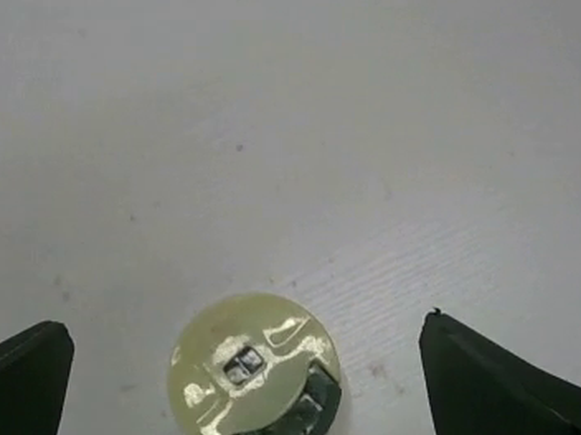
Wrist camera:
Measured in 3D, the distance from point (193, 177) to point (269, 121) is 1.8in.
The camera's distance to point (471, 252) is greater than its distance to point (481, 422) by 7.2in.
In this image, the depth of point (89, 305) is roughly 11.2in.
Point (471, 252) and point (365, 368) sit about 2.8in from each other.
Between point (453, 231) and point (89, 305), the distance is 6.5in.
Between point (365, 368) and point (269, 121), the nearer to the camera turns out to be point (365, 368).
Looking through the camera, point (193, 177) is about 12.1in away.
